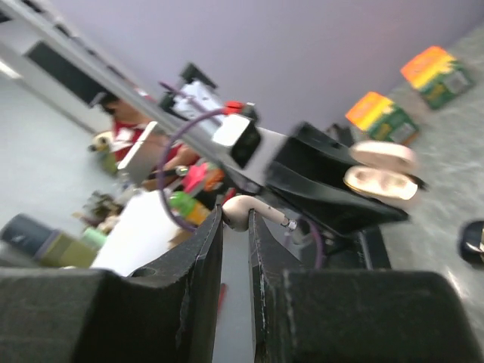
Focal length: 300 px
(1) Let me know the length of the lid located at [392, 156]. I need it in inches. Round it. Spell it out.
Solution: Two inches.
